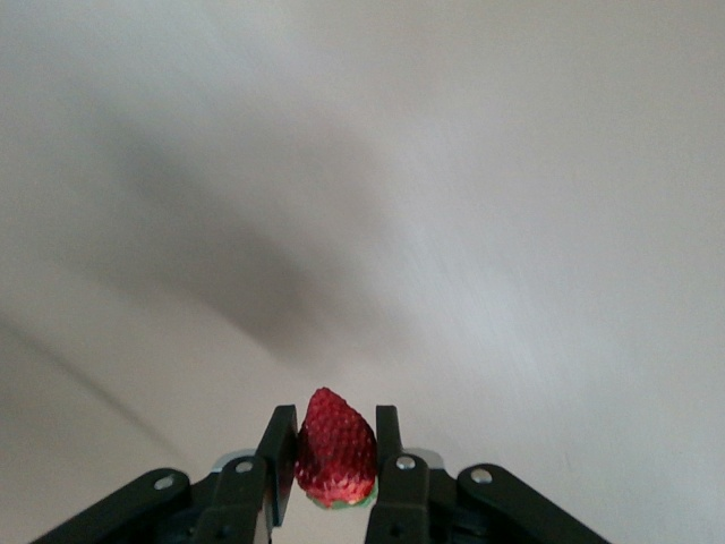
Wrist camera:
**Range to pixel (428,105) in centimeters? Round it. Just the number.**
23

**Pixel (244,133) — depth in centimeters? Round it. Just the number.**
23

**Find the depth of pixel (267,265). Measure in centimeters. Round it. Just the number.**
24

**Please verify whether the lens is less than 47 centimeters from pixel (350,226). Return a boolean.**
True

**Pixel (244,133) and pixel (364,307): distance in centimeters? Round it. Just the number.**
11

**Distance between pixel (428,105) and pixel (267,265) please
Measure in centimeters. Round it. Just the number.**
12

